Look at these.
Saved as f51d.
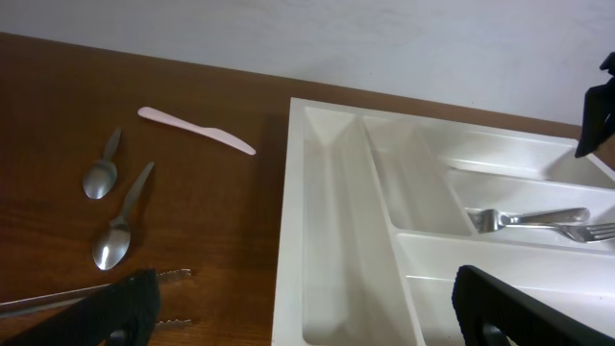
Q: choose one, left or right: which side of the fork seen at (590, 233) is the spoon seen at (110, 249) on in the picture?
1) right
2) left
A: 2)
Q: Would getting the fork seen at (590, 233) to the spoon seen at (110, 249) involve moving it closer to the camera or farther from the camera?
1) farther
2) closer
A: 2)
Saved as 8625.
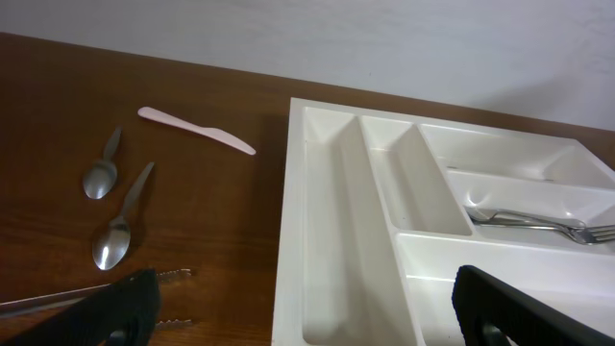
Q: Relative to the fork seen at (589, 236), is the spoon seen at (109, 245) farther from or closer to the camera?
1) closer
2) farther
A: 1)
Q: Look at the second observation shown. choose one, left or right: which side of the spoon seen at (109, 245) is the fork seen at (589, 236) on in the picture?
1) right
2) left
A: 1)
